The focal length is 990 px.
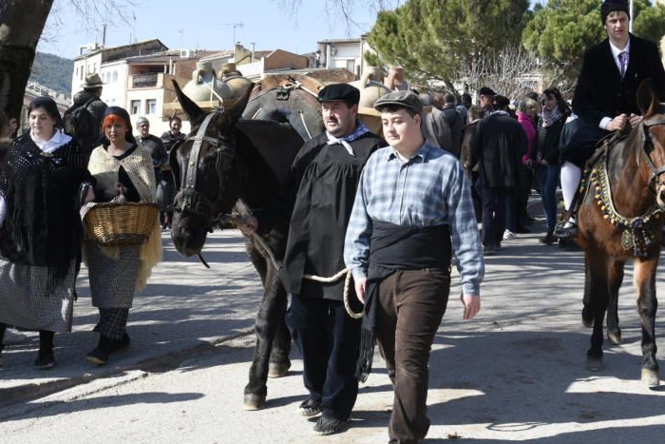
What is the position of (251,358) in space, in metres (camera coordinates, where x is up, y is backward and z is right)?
(-1.10, -7.98, -0.65)

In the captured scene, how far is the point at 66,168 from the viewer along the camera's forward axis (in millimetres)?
7442

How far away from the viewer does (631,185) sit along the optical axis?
7.27 metres

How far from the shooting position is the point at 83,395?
693 cm

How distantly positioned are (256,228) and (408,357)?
74.6 inches

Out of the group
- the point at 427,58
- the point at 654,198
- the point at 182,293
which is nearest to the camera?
the point at 654,198

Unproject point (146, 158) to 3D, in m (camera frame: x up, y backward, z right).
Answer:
(0.52, -8.01, -1.50)

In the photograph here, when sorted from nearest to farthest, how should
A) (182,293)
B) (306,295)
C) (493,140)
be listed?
(306,295), (182,293), (493,140)

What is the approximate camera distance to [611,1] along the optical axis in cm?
813

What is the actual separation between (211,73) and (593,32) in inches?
1983

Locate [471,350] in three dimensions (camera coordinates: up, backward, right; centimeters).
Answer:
(-105, -808, 114)

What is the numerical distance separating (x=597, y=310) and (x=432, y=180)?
287 cm

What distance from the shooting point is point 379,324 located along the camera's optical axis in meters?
5.34

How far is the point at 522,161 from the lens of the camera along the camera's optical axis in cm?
1466

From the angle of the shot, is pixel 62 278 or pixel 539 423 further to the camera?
pixel 62 278

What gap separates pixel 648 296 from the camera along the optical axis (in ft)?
23.4

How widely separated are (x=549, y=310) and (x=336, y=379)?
4380 millimetres

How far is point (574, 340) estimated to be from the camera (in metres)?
8.37

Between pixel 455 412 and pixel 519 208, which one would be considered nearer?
pixel 455 412

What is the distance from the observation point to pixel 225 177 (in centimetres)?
629

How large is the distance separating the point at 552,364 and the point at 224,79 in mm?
4522

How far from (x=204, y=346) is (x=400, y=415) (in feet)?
11.8

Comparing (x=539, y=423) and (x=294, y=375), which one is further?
(x=294, y=375)
